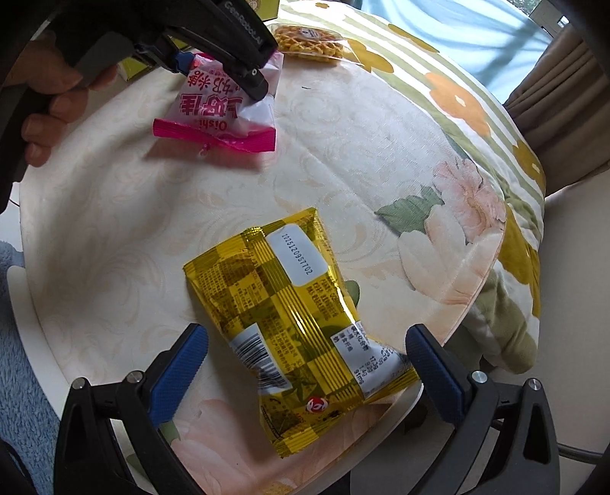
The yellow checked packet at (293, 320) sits ten centimetres from the camera.
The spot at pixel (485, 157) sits forty-six centimetres from the camera.
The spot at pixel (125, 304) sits eleven centimetres from the camera.
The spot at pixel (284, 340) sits nine centimetres from the camera.
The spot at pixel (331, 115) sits seventeen centimetres from the camera.
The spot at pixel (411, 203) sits sixteen centimetres from the camera.
